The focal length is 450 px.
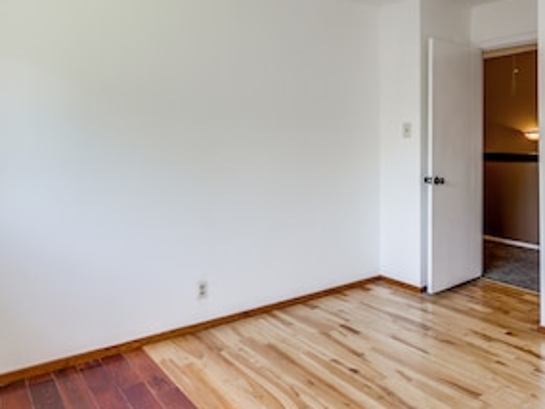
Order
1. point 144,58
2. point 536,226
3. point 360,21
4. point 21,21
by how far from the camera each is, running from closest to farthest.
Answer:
point 21,21 → point 144,58 → point 360,21 → point 536,226

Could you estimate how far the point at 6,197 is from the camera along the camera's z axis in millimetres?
2324

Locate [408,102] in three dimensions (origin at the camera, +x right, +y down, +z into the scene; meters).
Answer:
(1.15, -0.90, 3.72)

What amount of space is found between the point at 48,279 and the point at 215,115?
4.56ft

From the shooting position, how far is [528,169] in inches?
215

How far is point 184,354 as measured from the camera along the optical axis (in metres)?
2.83

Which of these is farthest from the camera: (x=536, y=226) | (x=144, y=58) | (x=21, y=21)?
(x=536, y=226)

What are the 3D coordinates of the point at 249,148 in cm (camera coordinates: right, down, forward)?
(-17, -44, 320)

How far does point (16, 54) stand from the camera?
223 cm

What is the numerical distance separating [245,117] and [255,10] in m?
0.79

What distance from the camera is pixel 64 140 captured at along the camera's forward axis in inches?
96.2

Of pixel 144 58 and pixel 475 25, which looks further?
pixel 475 25

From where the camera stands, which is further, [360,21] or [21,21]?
[360,21]

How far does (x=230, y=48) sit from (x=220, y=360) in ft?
6.52

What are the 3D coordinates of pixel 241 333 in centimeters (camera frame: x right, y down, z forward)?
(-20, 80, 311)

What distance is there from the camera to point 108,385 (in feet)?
8.20

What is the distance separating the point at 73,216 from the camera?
2.54m

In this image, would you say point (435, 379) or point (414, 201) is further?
point (414, 201)

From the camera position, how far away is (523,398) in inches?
93.4

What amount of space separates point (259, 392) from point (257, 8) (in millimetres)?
2448

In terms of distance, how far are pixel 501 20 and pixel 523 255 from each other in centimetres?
264

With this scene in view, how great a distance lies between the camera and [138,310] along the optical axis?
9.41 ft

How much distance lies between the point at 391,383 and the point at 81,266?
180cm
